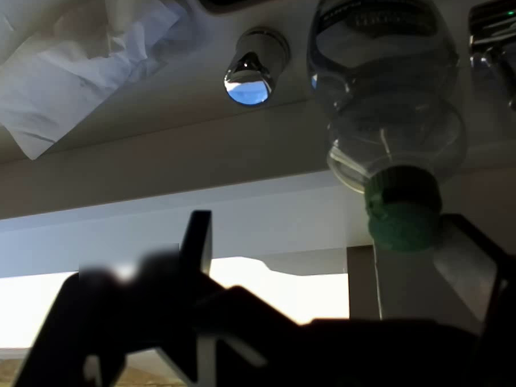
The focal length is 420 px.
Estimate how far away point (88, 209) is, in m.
0.39
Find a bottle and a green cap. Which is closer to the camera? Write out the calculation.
Bottle: pixel (382, 56), depth ≈ 21.5 cm
Green cap: pixel (400, 190), depth ≈ 16.3 cm
Comparison: 16.3 < 21.5
Answer: green cap
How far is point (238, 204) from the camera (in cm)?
35.3
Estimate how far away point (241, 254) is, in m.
0.40
